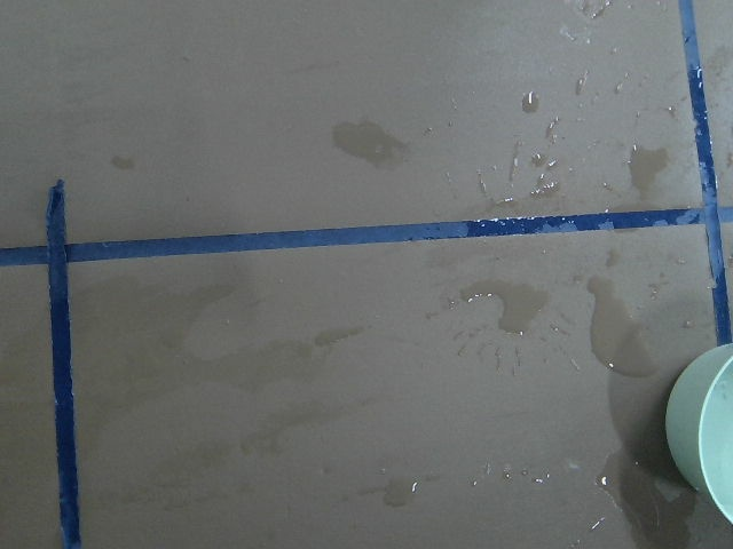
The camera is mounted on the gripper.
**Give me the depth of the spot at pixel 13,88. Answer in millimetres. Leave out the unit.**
298

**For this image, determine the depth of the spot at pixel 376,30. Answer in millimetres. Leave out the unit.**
322

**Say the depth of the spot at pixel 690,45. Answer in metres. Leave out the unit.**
0.344

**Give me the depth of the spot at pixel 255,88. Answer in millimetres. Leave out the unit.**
312

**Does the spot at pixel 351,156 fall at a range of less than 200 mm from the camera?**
No

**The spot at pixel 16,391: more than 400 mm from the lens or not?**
No

